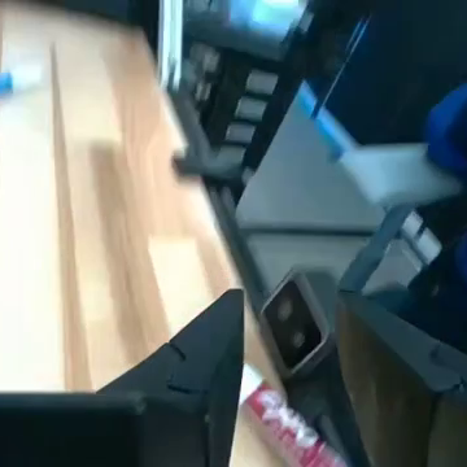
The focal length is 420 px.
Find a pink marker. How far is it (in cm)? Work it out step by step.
Pixel: (293, 436)
Edge pixels: (268, 440), (297, 413)
Span in the image = √((297 - 268)² + (440 - 413)²) = 40 px
Actual span ≈ 1.9 cm
Depth = focal length × actual span / span in the image = 420 × 1.9 / 40 = 19.9 cm
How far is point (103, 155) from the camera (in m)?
0.310
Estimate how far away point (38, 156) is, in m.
0.284
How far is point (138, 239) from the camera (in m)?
0.267
